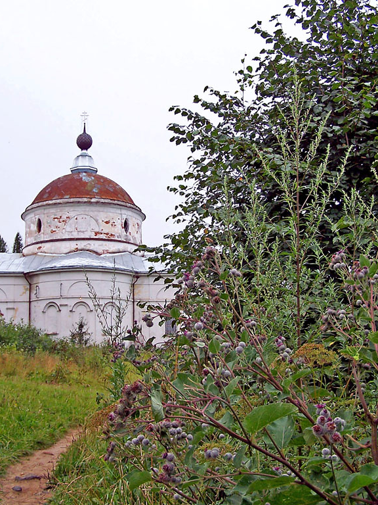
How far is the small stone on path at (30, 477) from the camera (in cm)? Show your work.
Opposite edges: (14, 478), (42, 476)
Physical span ≈ 26.4 cm
Span in the image = √((42 - 14)² + (478 - 476)²) = 28 px
Focal length ≈ 490 px
Distance = focal length · physical span / span in the image = 490 · 26.4 / 28 = 462.0 cm
